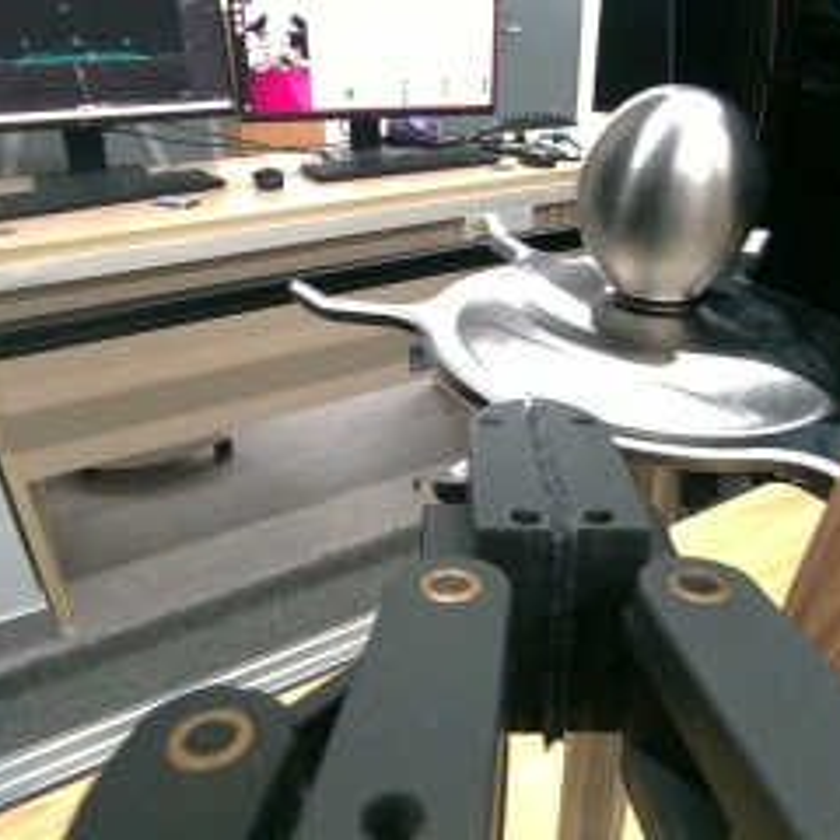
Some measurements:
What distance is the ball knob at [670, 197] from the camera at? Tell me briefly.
The depth of the ball knob at [670, 197] is 0.123 m.

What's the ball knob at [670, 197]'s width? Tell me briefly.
The estimated width of the ball knob at [670, 197] is 0.029 m.

